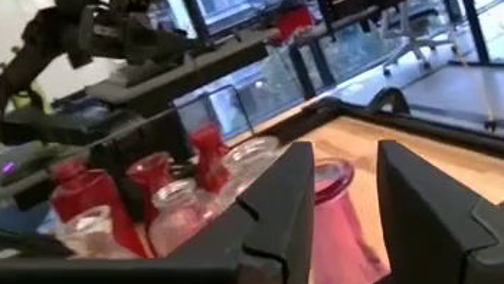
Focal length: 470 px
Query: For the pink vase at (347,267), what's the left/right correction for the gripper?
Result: right by 0.007m
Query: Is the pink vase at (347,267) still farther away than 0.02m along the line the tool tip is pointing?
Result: yes
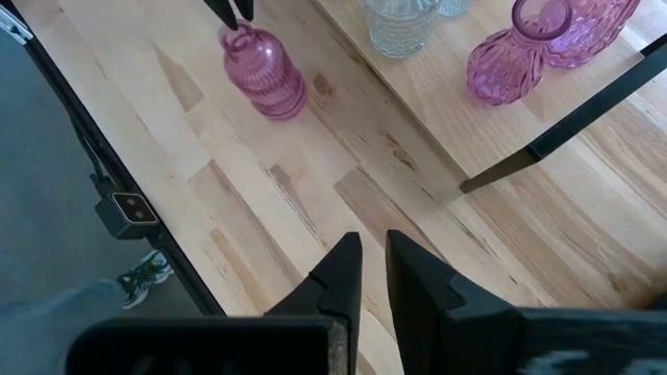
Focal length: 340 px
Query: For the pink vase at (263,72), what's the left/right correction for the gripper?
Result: left by 0.079m
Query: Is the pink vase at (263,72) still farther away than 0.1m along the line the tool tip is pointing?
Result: yes
